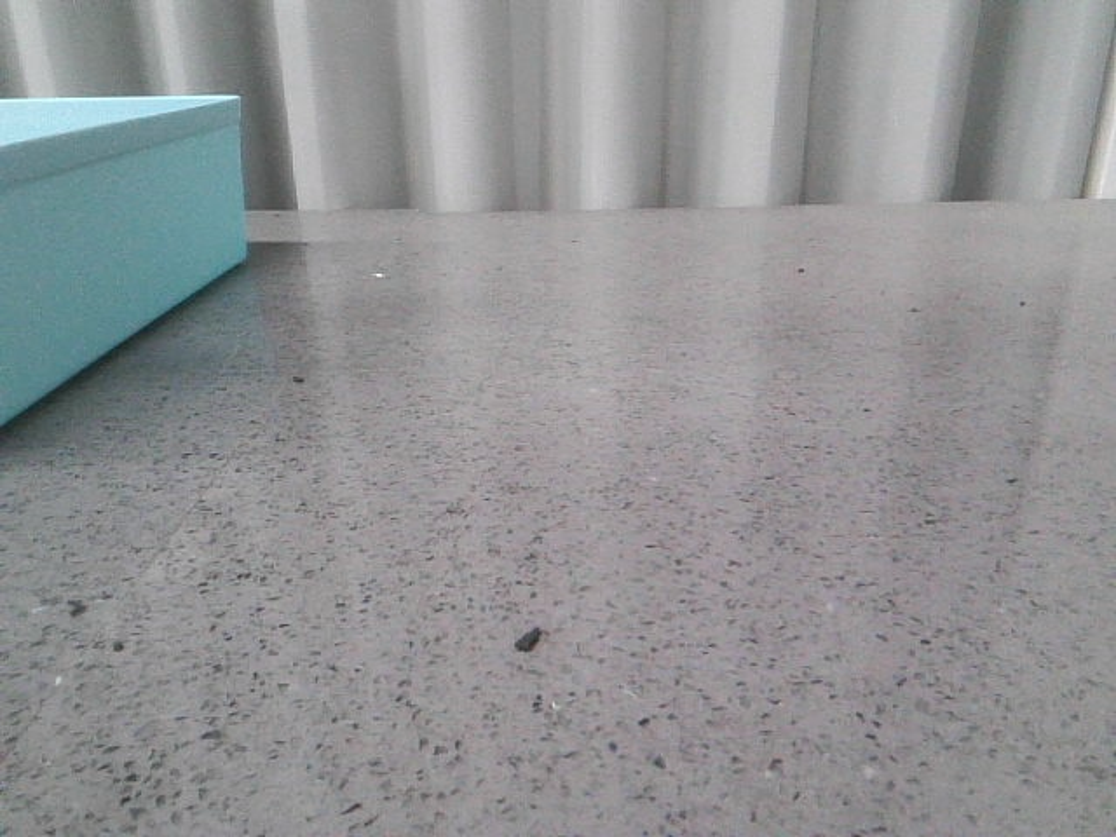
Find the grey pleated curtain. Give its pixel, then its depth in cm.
(346, 103), 71.7 cm
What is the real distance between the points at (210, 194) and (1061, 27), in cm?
64.8
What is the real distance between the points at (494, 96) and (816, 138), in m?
0.294
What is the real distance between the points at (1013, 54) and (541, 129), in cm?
40.4
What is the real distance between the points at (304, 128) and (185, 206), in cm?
26.1
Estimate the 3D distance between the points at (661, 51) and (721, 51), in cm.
7.2
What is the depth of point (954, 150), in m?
0.789
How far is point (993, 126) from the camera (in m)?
0.747
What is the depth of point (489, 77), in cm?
70.3
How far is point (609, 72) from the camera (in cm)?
67.9
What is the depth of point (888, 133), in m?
0.716
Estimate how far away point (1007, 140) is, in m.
0.733
